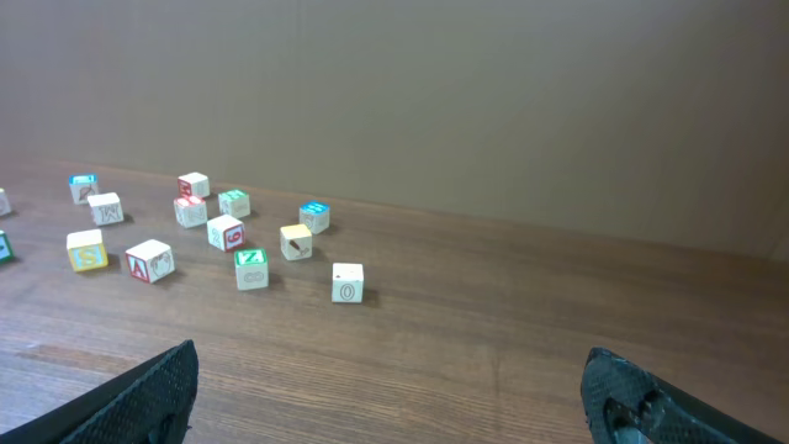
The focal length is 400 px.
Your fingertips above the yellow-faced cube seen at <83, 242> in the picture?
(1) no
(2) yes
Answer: (1) no
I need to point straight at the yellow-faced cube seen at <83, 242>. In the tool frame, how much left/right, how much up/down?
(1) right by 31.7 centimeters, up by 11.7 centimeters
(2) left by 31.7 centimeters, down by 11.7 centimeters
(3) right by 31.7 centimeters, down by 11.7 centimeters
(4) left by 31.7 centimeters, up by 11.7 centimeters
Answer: (2) left by 31.7 centimeters, down by 11.7 centimeters
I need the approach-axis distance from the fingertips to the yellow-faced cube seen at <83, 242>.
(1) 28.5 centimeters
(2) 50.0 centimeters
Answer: (1) 28.5 centimeters
